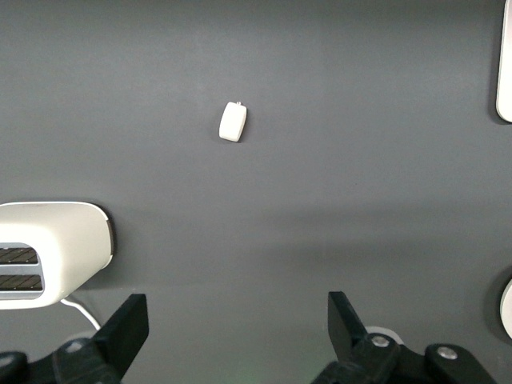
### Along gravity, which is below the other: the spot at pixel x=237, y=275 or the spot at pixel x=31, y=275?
spot at pixel x=237, y=275

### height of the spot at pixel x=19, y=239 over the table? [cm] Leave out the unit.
16.6

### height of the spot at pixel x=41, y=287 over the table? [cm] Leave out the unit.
15.0

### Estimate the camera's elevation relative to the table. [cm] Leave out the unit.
56.4

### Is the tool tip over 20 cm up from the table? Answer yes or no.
Yes.

